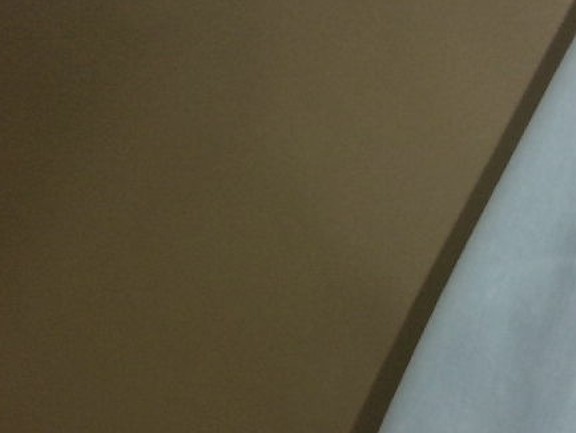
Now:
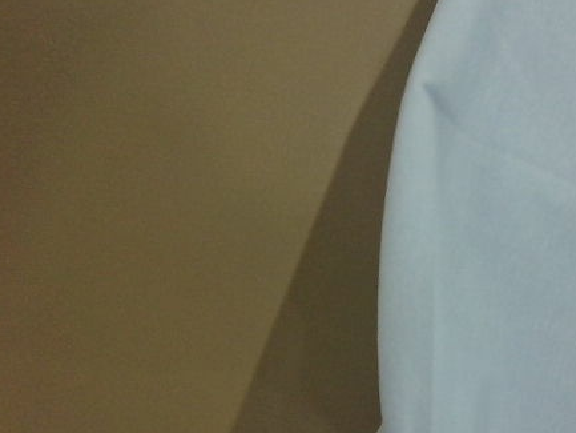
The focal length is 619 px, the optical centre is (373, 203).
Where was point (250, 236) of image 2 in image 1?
[324, 333]
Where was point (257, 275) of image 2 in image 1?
[329, 386]
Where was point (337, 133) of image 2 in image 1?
[447, 202]
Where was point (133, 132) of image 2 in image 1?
[181, 183]
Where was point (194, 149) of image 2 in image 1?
[259, 211]
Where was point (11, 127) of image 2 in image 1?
[22, 165]
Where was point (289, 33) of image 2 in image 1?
[393, 65]
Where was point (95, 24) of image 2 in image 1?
[143, 37]
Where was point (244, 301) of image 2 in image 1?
[309, 422]
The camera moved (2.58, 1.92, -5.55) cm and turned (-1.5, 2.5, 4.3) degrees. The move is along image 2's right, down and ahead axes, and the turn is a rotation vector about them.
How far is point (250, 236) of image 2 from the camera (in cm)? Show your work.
In image 1: (324, 333)
Lens distortion: small
With the camera's turn undone = (324, 333) rotated by (1.5, -2.5, -4.3) degrees = (306, 321)
Disparity in y = 321 − 236 = 85 px
Pixels from centre = 321 − 203 = 118 px
Depth = (focal length × move down − pixels from centre × move ahead) ÷ disparity = (619 × 1.92 − 118 × (-5.55)) ÷ 85 = (1188.48 − (-654.9)) ÷ 85 = 1843.38 ÷ 85 = 21.7 cm
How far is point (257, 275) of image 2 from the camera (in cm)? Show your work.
In image 1: (329, 386)
Lens distortion: small
With the camera's turn undone = (329, 386) rotated by (1.5, -2.5, -4.3) degrees = (315, 373)
Disparity in y = 373 − 275 = 98 px
Pixels from centre = 373 − 203 = 170 px
Depth = (focal length × move down − pixels from centre × move ahead) ÷ disparity = (619 × 1.92 − 170 × (-5.55)) ÷ 98 = (1188.48 − (-943.5)) ÷ 98 = 2131.98 ÷ 98 = 21.8 cm
